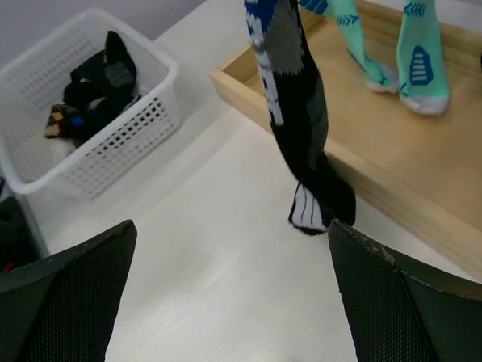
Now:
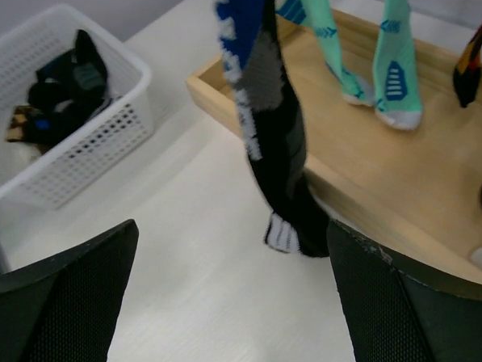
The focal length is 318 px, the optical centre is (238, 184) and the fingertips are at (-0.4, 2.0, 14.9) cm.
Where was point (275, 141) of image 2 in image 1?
[297, 107]
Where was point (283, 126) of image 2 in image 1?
[304, 93]
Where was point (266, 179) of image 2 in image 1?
[288, 146]
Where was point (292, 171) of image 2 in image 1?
[314, 141]
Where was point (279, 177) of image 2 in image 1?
[302, 146]
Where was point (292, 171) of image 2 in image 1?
[314, 141]
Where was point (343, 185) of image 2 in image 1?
[369, 170]
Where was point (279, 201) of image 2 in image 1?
[302, 170]
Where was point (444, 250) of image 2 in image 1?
[473, 231]
